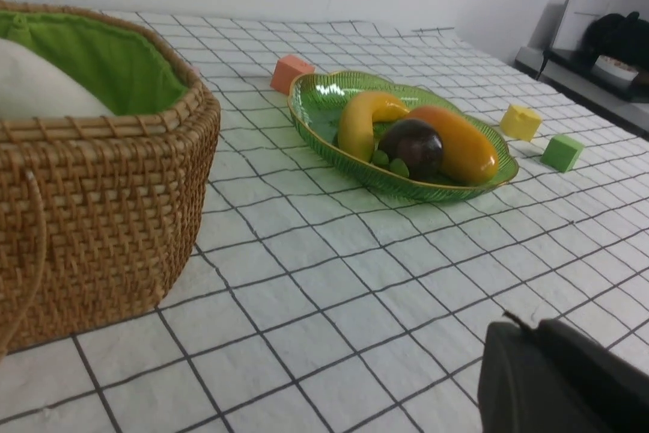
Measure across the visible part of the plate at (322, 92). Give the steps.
Real size ~ 24.0 cm
Edges: (289, 108), (517, 172)
Apparent size = sqrt((517 - 289)**2 + (172 - 108)**2) = 237 px
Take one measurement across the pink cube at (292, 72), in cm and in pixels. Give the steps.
Real size ~ 4.4 cm
Edges: (282, 92), (300, 59)
Apparent size = sqrt((300 - 282)**2 + (92 - 59)**2) = 38 px
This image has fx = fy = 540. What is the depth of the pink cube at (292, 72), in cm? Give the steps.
Distance = focal length * real size / apparent size = 540 * 4.4 / 38 = 62.5 cm
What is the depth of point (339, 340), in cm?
34.7
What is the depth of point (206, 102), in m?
0.308
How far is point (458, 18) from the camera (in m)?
1.086
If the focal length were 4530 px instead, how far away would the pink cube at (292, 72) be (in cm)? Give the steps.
Distance = focal length * real size / apparent size = 4530 * 4.4 / 38 = 524.5 cm
